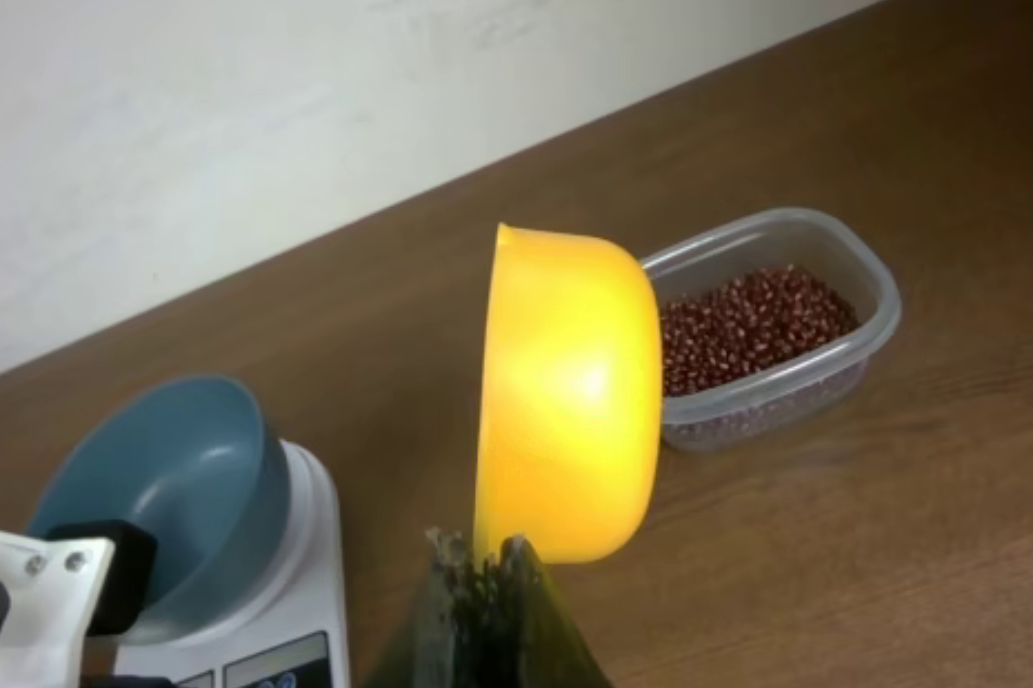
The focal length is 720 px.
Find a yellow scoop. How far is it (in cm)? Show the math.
Pixel: (572, 393)
Edges: (560, 562), (583, 239)
Size in the image = √((583 - 560)² + (562 - 239)²) = 324 px
Physical size ≈ 5.3 cm
Depth = focal length · physical size / size in the image = 720 · 5.3 / 324 = 11.8 cm
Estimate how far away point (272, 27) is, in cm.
59.8
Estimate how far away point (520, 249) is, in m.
0.124
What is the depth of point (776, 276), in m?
0.447
